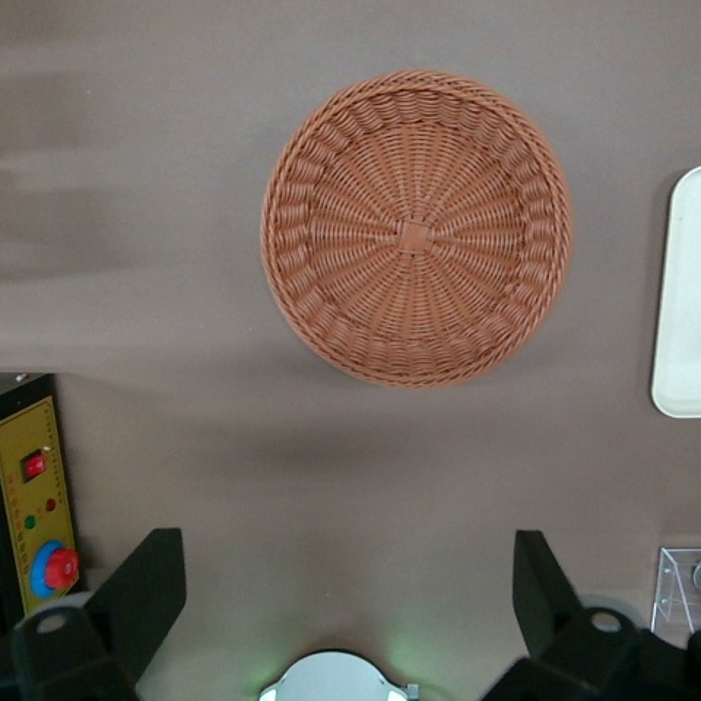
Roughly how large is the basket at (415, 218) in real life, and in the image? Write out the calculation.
Actual size ~ 29.0 cm
Edges: (416, 72), (416, 386)
Size in the image = 386 - 72 = 314 px
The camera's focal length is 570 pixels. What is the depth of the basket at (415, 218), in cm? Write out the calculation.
Distance from the camera = focal length * actual size / size in the image = 570 * 29.0 / 314 = 52.6 cm
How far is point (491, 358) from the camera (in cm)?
56.2
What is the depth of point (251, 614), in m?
0.700
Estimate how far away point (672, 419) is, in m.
0.633
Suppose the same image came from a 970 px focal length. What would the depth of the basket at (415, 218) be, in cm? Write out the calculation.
Distance from the camera = focal length * actual size / size in the image = 970 * 29.0 / 314 = 89.6 cm
